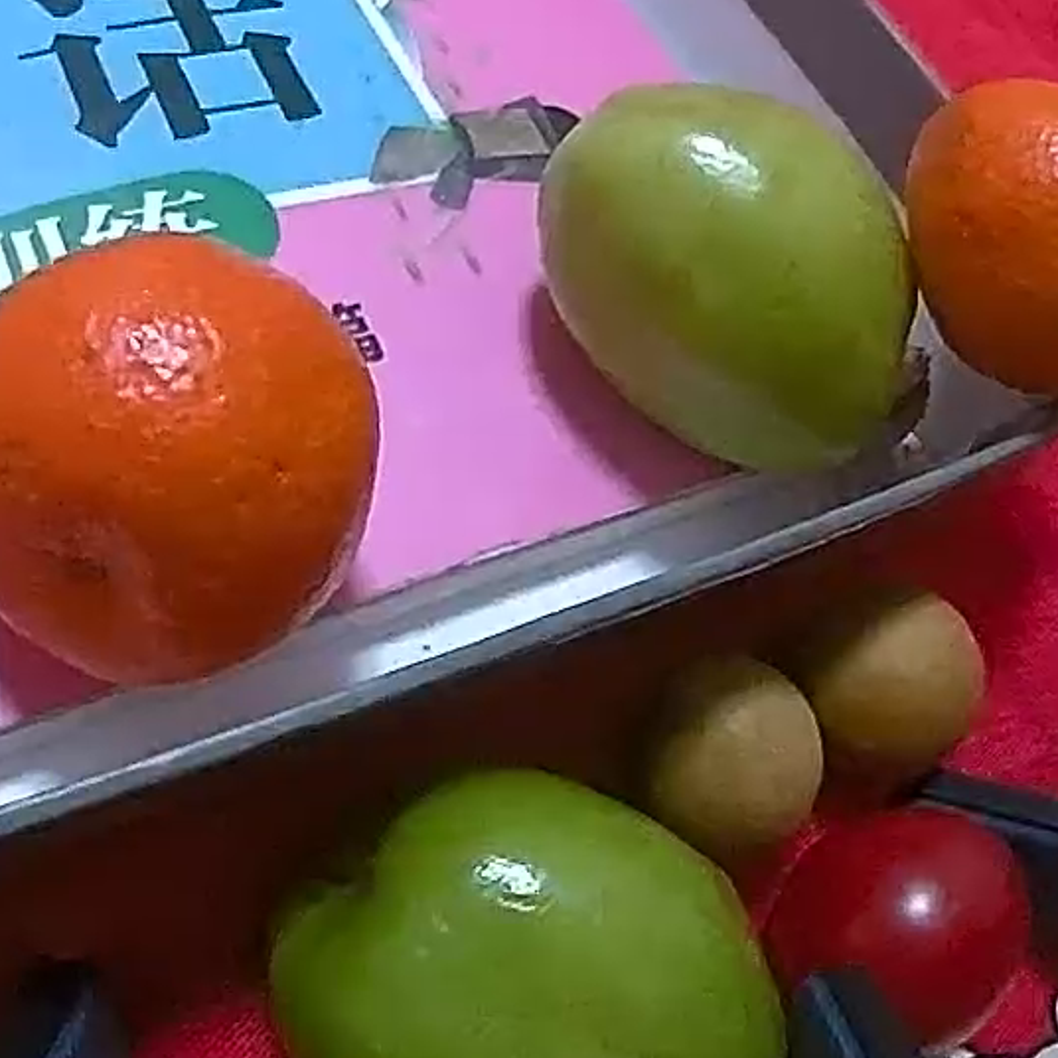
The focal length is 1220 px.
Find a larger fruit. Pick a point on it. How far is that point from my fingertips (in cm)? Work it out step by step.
Where the fingertips would meet: pixel (468, 985), depth ~ 13.1 cm
Larger fruit: pixel (151, 417), depth ~ 9.3 cm
Forward = object depth - fingertip depth = 9.3 - 13.1 = -3.8 cm
Right of the fingertips ~ -2.5 cm
Down from the fingertips ~ -5.5 cm
Total distance = sqrt(forward**2 + right**2 + down**2) = sqrt((-3.8)**2 + (-2.5)**2 + (-5.5)**2) = 7.1 cm
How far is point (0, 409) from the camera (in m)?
0.093
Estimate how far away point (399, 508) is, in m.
0.136
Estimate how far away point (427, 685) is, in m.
0.098
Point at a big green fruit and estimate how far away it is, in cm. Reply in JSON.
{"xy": [533, 1005], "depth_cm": 10.6}
